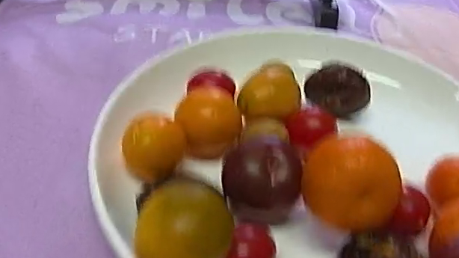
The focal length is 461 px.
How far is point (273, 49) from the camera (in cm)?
32.2
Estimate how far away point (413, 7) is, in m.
0.424
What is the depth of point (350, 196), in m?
0.185
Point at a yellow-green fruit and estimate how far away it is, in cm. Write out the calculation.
Position in the image: (184, 230)
Endpoints: (135, 223), (231, 242)
Size in the image = √((231 − 135)² + (242 − 223)²) = 98 px
Real size ≈ 3.7 cm
Distance = focal length × real size / size in the image = 461 × 3.7 / 98 = 17.4 cm
